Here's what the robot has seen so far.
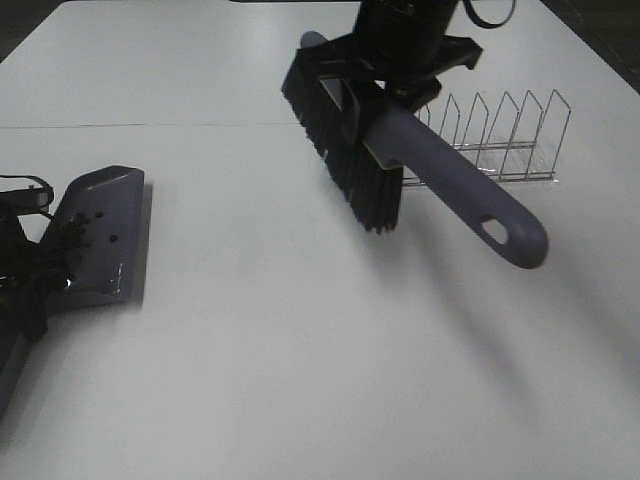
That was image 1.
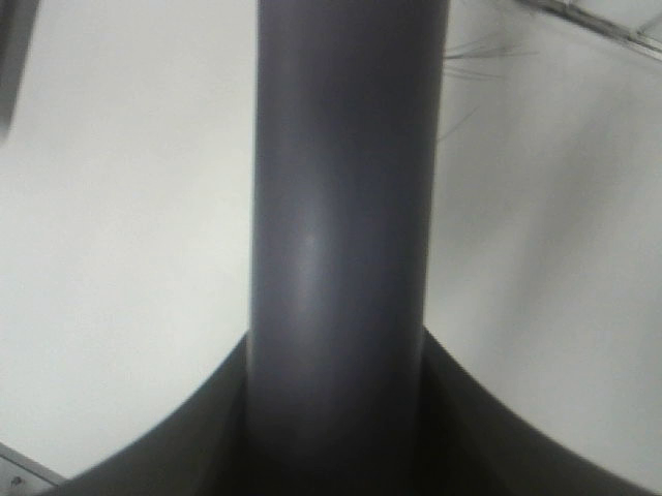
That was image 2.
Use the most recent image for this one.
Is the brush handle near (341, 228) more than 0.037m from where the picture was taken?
Yep.
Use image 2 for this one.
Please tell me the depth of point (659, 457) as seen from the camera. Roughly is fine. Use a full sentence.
The distance from the camera to point (659, 457) is 0.30m.
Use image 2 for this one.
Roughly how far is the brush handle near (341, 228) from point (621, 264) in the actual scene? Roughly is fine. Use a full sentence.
The straight-line distance between the brush handle near (341, 228) and point (621, 264) is 0.27m.
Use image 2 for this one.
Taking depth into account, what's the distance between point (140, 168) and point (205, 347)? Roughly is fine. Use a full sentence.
Point (140, 168) and point (205, 347) sit about 0.12m from each other.
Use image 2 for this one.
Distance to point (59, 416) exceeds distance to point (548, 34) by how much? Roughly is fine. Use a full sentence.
The front-to-back separation from point (548, 34) back to point (59, 416) is 0.05m.
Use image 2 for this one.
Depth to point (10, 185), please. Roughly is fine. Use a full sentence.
Point (10, 185) is at a depth of 0.33m.
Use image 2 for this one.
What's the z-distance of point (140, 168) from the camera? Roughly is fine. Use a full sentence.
Relative to the camera, point (140, 168) sits at a depth of 0.32m.
